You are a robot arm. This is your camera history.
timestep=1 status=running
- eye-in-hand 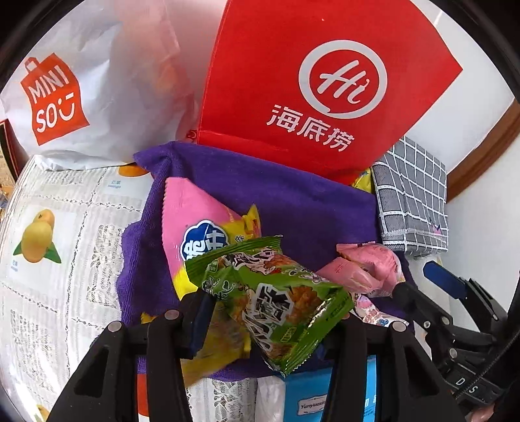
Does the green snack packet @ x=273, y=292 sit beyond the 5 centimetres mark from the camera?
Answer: Yes.
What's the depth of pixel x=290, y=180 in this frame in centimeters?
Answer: Around 22.9 centimetres.
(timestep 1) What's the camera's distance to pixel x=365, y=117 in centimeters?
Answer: Around 15.9 centimetres.
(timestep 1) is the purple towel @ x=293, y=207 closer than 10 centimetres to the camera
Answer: No.
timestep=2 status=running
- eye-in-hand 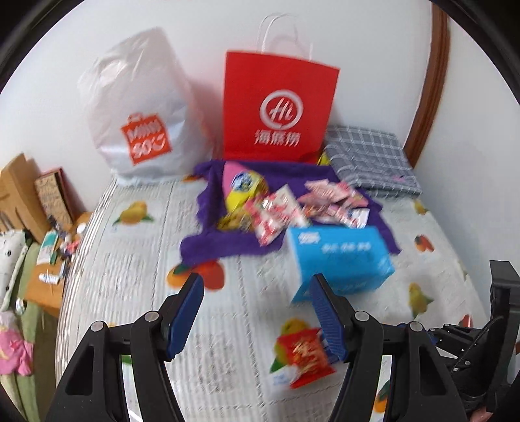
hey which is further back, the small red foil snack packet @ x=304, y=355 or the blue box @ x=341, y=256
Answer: The blue box.
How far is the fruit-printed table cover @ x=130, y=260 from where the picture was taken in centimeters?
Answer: Around 26.3 centimetres.
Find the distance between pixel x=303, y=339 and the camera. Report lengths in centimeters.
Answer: Around 20.5 centimetres.
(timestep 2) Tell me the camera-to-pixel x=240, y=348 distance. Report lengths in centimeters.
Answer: Around 20.4 centimetres.
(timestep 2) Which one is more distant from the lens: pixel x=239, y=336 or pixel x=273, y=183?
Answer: Pixel x=273, y=183.
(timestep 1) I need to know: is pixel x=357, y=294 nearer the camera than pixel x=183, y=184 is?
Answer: No.
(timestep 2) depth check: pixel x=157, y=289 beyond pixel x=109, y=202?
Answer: No.
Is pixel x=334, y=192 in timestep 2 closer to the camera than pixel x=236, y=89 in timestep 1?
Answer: No.
